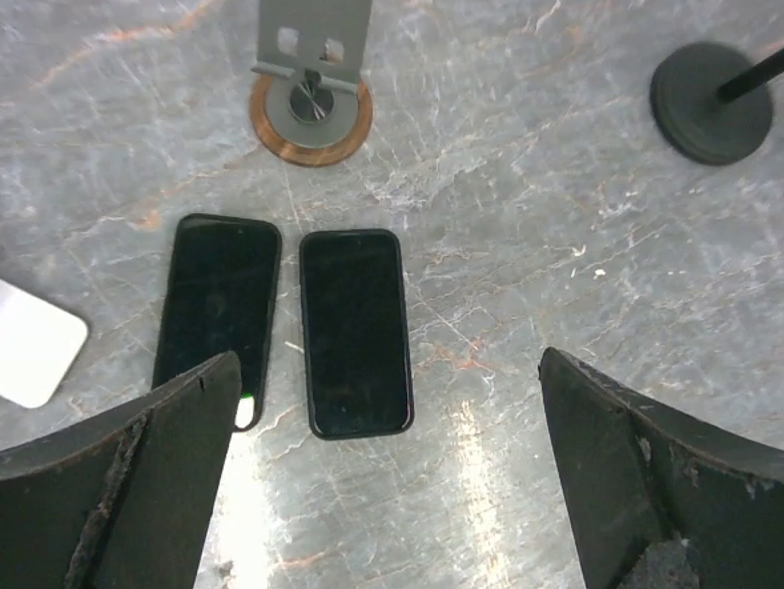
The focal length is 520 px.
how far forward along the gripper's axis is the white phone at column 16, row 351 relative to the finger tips About 0.114 meters along the axis.
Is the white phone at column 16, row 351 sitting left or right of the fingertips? Left, no doubt.
